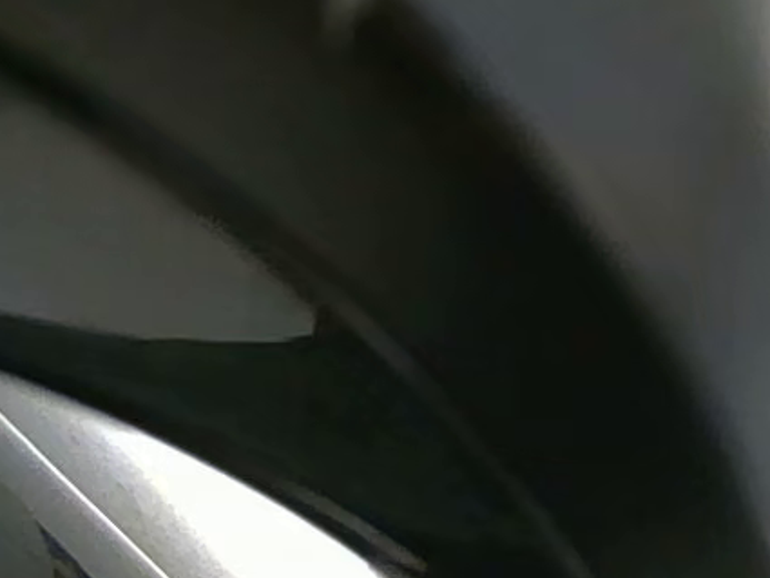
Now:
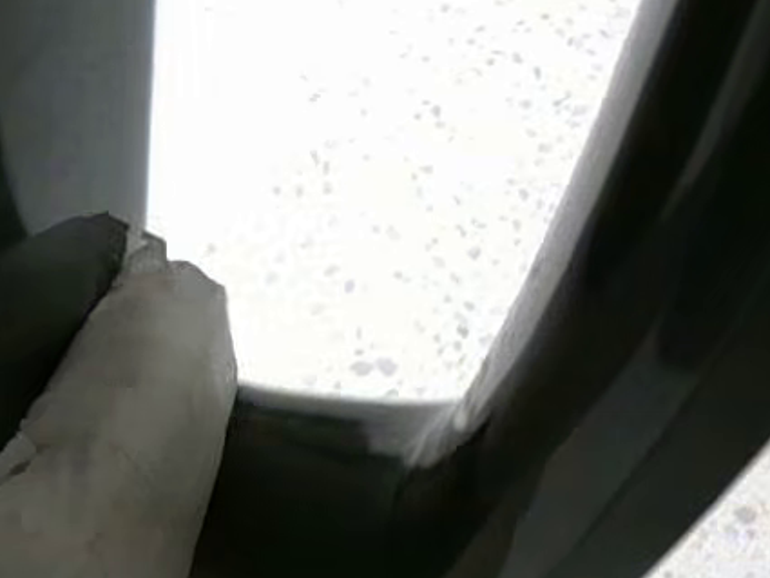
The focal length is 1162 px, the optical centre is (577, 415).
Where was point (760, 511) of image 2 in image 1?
out of view
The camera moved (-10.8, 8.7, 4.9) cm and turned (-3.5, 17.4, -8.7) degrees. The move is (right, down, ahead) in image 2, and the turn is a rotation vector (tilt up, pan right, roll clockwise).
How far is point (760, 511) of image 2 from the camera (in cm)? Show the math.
In image 1: out of view, so can't triangulate
Estimated depth ≈ 24.5 cm
